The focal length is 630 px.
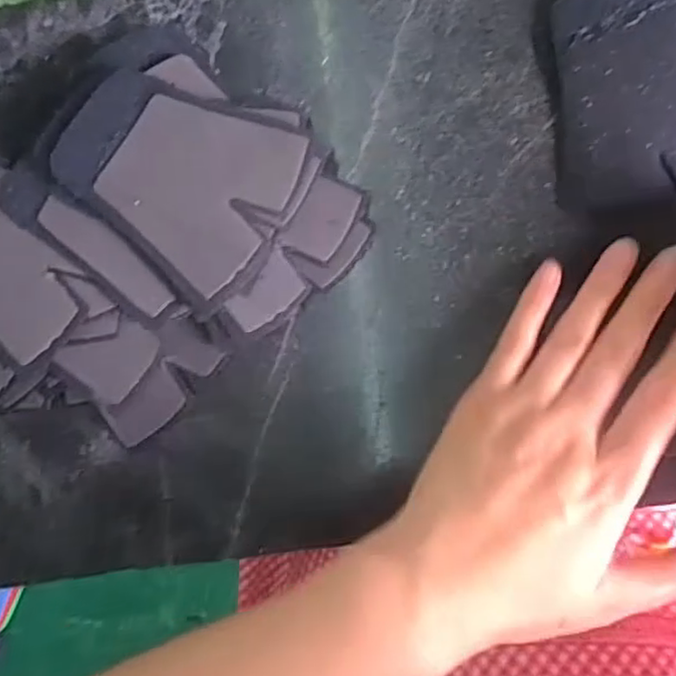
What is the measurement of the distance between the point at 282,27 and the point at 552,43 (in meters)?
0.134

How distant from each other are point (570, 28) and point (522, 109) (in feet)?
0.141

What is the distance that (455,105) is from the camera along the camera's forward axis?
288mm

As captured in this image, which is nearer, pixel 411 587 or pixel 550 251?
pixel 411 587

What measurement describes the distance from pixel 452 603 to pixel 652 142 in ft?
0.684

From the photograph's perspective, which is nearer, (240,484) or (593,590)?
(593,590)

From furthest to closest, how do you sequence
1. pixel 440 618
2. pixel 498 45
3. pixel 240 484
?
pixel 240 484, pixel 498 45, pixel 440 618

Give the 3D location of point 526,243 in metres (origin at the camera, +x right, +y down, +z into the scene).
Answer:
(0.089, -0.046, 0.289)

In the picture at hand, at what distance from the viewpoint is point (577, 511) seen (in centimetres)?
25.1

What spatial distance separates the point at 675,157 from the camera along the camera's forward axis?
0.266 metres

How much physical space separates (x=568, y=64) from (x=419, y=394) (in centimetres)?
17.1

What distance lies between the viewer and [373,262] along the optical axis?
0.303 m

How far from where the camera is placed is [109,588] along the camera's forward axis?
1.217 metres

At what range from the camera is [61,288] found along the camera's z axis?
293mm

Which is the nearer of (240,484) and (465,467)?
(465,467)

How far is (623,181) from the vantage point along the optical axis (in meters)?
0.272

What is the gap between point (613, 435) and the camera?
0.260 m

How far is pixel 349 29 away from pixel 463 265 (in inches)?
5.11

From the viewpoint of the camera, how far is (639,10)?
258 millimetres

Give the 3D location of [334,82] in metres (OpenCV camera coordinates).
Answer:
(-0.001, -0.128, 0.296)

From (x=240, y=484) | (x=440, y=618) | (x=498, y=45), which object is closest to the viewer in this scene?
(x=440, y=618)

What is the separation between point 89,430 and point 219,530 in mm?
82

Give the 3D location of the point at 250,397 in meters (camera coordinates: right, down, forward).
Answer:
(-0.042, 0.026, 0.323)
